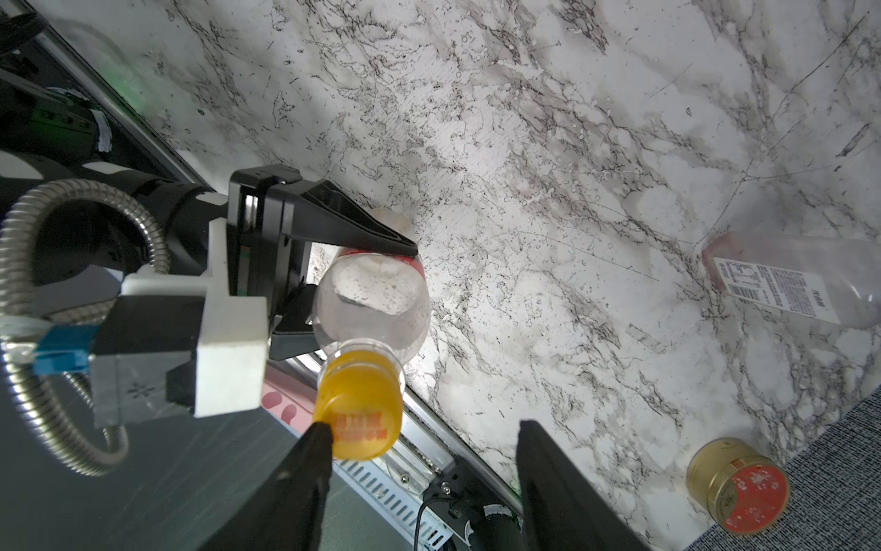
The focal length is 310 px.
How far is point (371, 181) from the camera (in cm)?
31.5
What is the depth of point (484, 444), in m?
0.375
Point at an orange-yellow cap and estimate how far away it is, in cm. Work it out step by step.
Pixel: (359, 404)
Opposite edges: (316, 400), (402, 409)
Apparent size = √((402 - 316)² + (409 - 400)²) = 86 px
Real size ≈ 2.8 cm
Distance = focal length × real size / apparent size = 310 × 2.8 / 86 = 10.1 cm
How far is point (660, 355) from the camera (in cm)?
37.3
